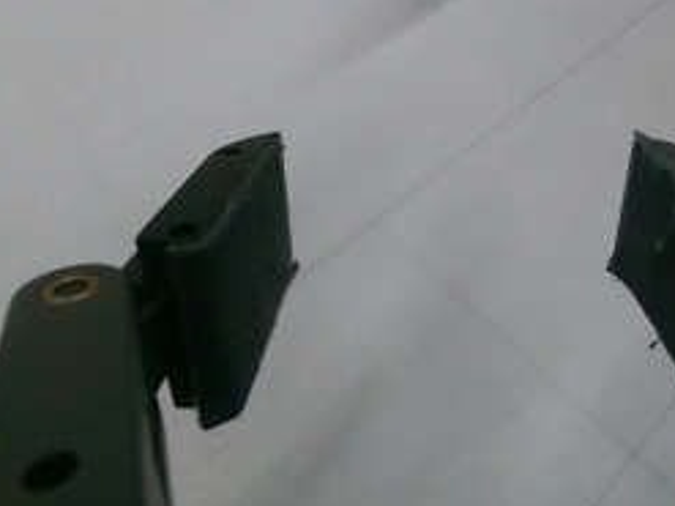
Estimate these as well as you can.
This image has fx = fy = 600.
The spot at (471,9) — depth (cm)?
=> 22.2 centimeters
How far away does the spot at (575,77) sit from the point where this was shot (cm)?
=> 20.1 centimeters
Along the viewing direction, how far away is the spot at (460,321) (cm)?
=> 15.8 centimeters
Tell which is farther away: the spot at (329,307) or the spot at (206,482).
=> the spot at (329,307)
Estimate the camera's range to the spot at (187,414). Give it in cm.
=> 15.1 centimeters
